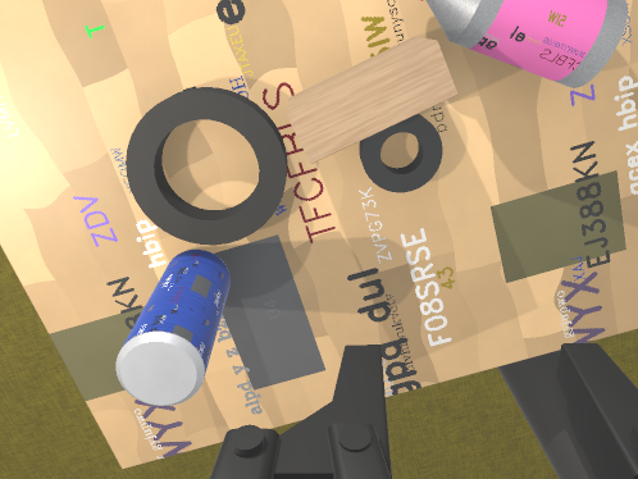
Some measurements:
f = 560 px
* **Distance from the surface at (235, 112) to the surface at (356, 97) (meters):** 0.098 meters
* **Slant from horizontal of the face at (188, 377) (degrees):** 1 degree
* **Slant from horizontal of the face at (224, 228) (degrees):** 0 degrees
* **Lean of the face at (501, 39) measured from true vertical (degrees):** 48 degrees
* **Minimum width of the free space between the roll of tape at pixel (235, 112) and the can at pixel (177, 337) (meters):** 0.013 meters
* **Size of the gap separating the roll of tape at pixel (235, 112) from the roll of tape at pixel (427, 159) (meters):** 0.056 meters
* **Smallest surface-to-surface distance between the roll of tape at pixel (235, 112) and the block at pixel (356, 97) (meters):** 0.018 meters
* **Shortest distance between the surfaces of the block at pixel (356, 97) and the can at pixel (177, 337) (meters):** 0.121 meters
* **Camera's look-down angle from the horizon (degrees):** 68 degrees
